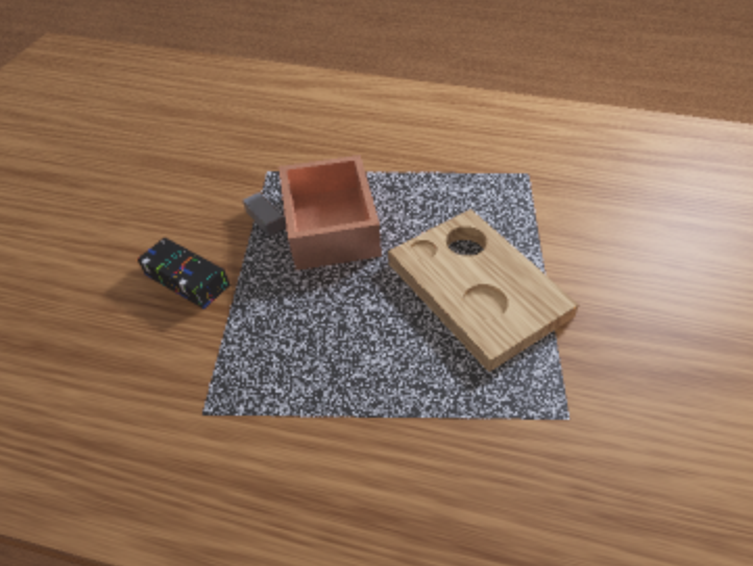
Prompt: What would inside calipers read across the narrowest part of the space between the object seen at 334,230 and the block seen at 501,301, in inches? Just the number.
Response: 0.5

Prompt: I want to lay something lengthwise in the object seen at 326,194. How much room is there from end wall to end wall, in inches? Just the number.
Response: 3.9

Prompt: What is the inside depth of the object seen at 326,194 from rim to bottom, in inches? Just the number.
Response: 1.5

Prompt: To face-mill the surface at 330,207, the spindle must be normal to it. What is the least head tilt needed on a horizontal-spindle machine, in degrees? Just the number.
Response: 90

